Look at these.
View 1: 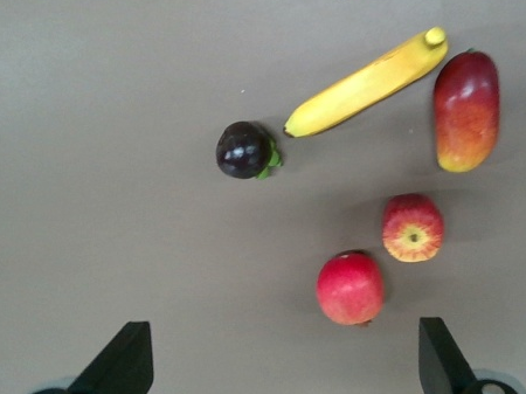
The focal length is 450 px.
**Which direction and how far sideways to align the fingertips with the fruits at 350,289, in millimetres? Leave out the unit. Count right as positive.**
45

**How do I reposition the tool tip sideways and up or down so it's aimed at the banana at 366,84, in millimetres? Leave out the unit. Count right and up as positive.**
(59, 110)

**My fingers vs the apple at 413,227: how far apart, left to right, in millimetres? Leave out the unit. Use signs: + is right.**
107

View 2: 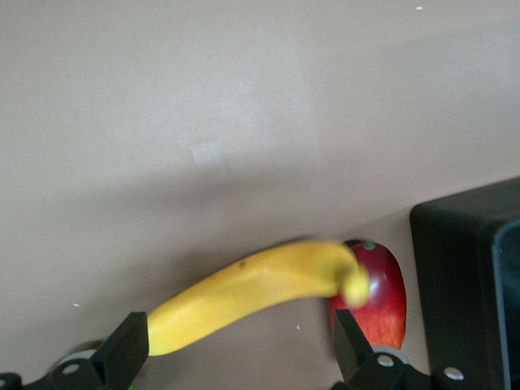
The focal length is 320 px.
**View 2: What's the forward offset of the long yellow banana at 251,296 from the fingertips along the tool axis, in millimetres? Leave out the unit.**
79

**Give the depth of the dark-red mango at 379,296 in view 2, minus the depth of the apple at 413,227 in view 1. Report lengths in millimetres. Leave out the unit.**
-219

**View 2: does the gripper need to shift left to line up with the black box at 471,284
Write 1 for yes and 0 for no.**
0

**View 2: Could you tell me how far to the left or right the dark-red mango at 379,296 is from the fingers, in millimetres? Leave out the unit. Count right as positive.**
99

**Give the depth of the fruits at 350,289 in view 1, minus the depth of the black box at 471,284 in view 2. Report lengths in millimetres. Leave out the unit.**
265

